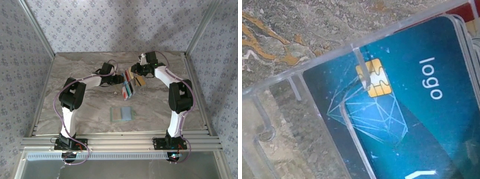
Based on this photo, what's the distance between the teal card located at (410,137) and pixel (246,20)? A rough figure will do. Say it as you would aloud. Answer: eight centimetres
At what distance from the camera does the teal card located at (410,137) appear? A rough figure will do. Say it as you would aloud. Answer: eight centimetres
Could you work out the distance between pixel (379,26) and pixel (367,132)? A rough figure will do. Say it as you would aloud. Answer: eight centimetres
